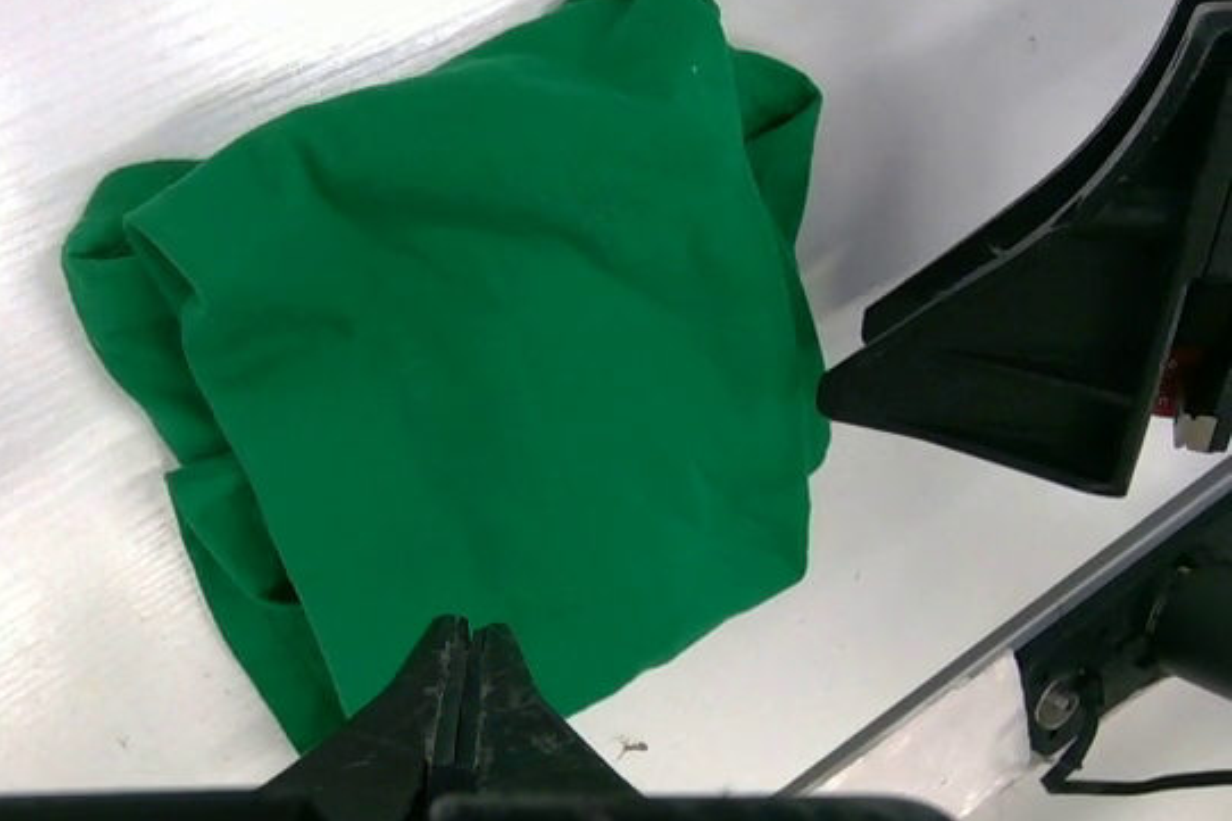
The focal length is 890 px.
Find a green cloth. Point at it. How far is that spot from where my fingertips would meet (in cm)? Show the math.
Where the fingertips would meet: pixel (476, 624), depth ≈ 14.9 cm
Green cloth: pixel (467, 344), depth ≈ 22.9 cm
Forward = object depth - fingertip depth = 22.9 - 14.9 = 8.0 cm
Right of the fingertips ≈ -0.6 cm
Down from the fingertips ≈ -6.3 cm
Straight-line distance = √(forward² + right² + down²) = √(8.0² + (-0.6)² + (-6.3)²) = 10.2 cm
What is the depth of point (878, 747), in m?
0.401
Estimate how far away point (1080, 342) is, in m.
0.202
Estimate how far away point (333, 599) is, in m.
0.232
